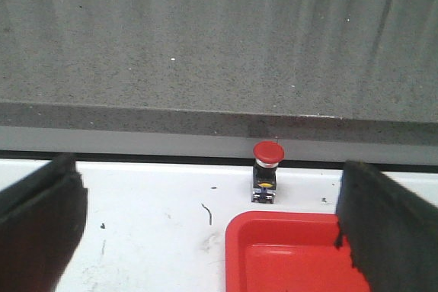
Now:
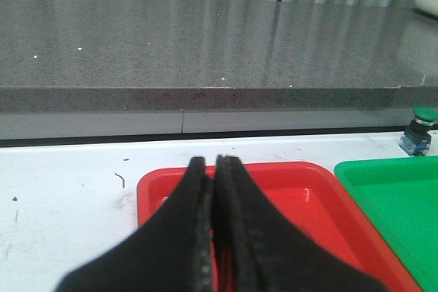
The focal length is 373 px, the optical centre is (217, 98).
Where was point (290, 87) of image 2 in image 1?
[411, 120]
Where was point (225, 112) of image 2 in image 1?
[326, 142]
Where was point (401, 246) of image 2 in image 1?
out of view
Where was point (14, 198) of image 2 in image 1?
[102, 225]
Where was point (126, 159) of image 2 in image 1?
[214, 187]
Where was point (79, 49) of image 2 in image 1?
[172, 59]
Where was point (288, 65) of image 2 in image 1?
[407, 86]
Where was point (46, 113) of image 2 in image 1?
[137, 132]
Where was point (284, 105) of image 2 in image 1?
[401, 140]
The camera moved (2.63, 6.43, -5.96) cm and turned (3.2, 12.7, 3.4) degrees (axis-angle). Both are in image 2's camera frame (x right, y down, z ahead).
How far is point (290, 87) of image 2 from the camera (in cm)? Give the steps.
In image 1: (411, 120)
Lens distortion: small
With the camera's turn undone = (411, 120) rotated by (-3.2, -12.7, -3.4) degrees = (317, 130)
Shift in y = 130 - 87 = 43 px
Pixels from centre = 130 - 98 = 32 px
Depth = (focal length * move down - pixels from centre * move ahead) / shift = (373 * 6.43 - 32 * (-5.96)) / 43 = (2398.39 - (-190.72)) / 43 = 2589.11 / 43 = 60.2 cm
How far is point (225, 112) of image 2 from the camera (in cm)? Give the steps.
In image 1: (326, 142)
Lens distortion: small
With the camera's turn undone = (326, 142) rotated by (-3.2, -12.7, -3.4) degrees = (244, 157)
Shift in y = 157 - 112 = 45 px
Pixels from centre = 157 - 98 = 59 px
Depth = (focal length * move down - pixels from centre * move ahead) / shift = (373 * 6.43 - 59 * (-5.96)) / 45 = (2398.39 - (-351.64)) / 45 = 2750.03 / 45 = 61.1 cm
